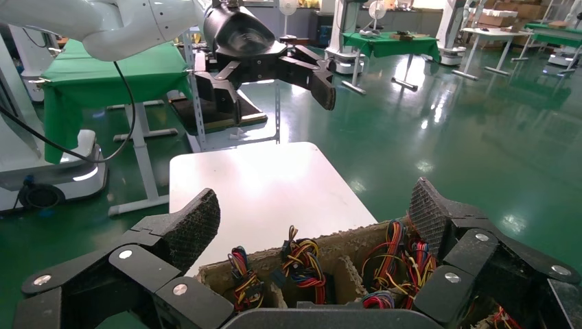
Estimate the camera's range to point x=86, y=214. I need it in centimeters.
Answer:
160.5 cm
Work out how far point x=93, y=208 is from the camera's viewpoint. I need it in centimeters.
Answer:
164.6 cm
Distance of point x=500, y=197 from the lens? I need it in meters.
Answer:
1.893 m
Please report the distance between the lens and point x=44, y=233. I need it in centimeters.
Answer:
149.4 cm
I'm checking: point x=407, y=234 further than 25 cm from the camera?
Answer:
yep
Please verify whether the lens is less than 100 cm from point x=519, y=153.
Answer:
nope
